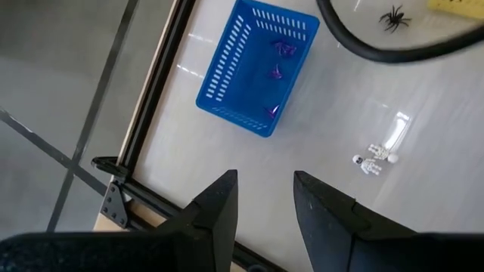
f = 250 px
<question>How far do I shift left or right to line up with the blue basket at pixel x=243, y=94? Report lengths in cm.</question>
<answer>Left by 1.3 cm.</answer>
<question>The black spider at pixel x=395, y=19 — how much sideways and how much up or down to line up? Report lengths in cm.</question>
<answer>Right by 17.9 cm, up by 9.2 cm.</answer>
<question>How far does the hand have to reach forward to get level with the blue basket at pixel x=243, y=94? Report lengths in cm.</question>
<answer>26.7 cm.</answer>
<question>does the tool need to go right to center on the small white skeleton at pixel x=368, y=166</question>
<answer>Yes.</answer>
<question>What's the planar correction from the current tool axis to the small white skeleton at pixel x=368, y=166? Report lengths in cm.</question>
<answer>Right by 14.6 cm, down by 8.3 cm.</answer>
